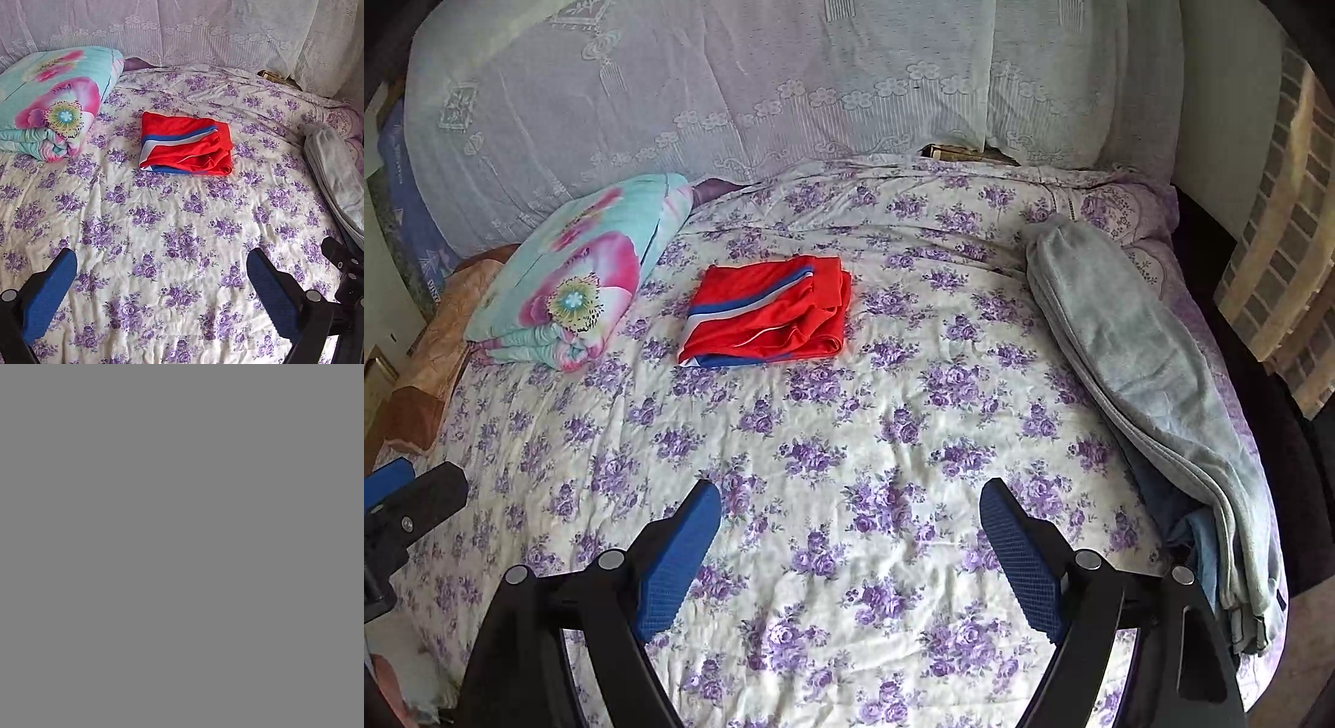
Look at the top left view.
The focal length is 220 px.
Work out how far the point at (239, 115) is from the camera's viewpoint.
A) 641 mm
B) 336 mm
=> A) 641 mm
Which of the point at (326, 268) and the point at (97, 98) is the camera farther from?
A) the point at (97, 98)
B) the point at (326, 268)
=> A) the point at (97, 98)
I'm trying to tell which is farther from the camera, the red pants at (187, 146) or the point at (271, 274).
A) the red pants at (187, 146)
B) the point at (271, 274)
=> A) the red pants at (187, 146)
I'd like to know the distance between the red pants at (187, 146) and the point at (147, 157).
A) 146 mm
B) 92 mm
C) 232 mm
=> B) 92 mm
